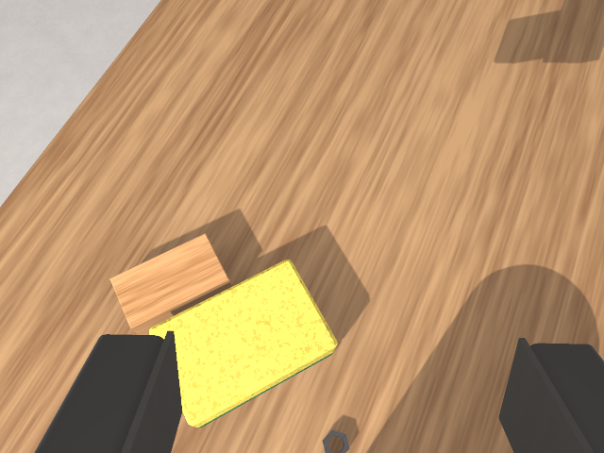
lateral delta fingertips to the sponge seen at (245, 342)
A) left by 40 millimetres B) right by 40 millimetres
A
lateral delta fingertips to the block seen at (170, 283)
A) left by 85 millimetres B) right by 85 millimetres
A
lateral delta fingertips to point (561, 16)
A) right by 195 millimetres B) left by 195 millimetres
A
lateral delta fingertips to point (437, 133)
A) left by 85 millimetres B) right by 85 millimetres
B
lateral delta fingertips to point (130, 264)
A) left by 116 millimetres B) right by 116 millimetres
A
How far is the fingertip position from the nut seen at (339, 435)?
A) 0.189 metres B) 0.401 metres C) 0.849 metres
A
